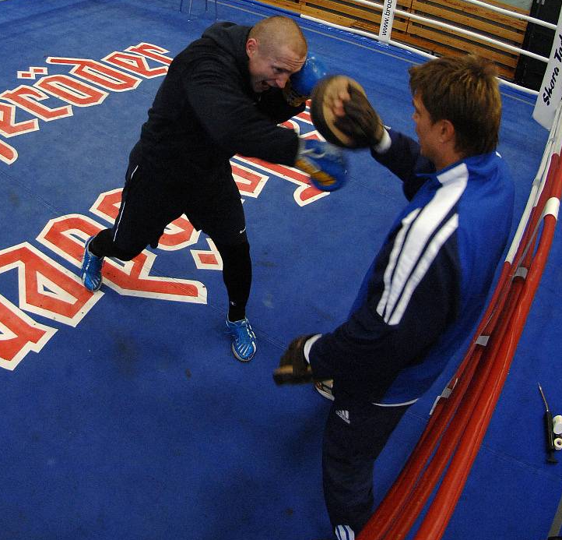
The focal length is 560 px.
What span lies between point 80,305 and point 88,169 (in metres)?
1.35

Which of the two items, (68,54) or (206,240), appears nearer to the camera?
(206,240)

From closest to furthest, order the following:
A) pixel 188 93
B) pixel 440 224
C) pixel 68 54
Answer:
1. pixel 440 224
2. pixel 188 93
3. pixel 68 54

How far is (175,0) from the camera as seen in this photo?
6.83 meters

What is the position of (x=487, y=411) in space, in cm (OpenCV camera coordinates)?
(50, 34, 136)

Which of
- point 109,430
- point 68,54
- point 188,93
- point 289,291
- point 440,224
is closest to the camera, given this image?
point 440,224

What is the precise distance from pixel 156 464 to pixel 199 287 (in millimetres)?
1087

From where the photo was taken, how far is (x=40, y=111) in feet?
14.6

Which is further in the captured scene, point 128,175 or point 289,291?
point 289,291

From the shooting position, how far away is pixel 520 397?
106 inches

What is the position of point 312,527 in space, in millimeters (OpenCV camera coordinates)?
(121, 988, 2139)

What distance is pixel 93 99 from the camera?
4703 millimetres

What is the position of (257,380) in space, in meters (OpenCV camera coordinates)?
(-0.11, 0.52, 2.66)

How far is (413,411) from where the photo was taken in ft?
8.50

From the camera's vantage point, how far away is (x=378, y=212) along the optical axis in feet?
12.7

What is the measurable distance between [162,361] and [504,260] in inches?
85.6

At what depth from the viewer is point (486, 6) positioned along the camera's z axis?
215 inches

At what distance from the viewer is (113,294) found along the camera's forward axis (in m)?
3.01

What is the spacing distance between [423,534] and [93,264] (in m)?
2.31

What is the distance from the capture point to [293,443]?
7.92 ft

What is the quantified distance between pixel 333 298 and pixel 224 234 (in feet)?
3.01

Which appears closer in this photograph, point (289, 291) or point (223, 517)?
point (223, 517)

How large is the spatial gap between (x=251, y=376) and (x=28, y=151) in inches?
98.7
